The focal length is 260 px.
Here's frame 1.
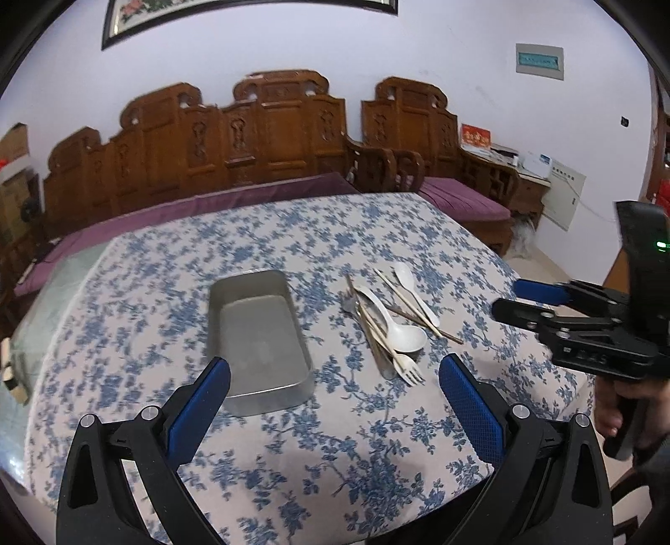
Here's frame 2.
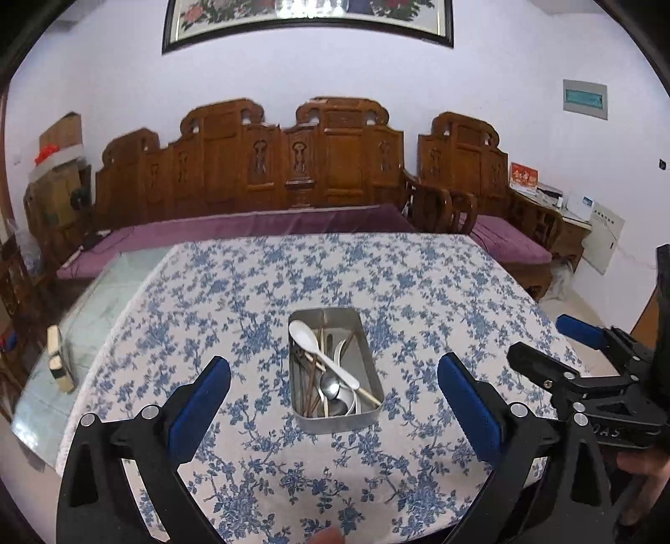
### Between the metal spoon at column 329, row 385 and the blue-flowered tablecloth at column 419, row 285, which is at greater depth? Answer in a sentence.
The blue-flowered tablecloth is further.

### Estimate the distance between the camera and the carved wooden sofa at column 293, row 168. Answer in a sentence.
Its depth is about 131.1 cm.

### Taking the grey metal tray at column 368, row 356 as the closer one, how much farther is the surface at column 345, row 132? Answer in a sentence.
My estimate is 86.9 cm.

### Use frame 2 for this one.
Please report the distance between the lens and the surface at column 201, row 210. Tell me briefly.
Depth: 132.7 cm.

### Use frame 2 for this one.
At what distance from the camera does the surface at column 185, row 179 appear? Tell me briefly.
Roughly 125.2 cm.

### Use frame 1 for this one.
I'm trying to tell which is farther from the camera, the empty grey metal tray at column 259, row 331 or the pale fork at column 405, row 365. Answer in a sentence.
The empty grey metal tray is further away.

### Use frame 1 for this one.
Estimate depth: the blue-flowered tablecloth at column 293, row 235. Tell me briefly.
Maybe 59.5 cm.

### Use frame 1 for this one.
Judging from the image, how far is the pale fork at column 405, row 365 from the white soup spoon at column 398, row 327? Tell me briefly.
~7.1 cm

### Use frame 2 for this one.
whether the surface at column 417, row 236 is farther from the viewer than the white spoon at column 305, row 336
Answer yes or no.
yes

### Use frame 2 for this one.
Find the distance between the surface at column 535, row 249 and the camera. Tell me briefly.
104.2 cm.

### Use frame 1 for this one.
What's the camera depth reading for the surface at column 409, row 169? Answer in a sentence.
I'd say 99.3 cm.

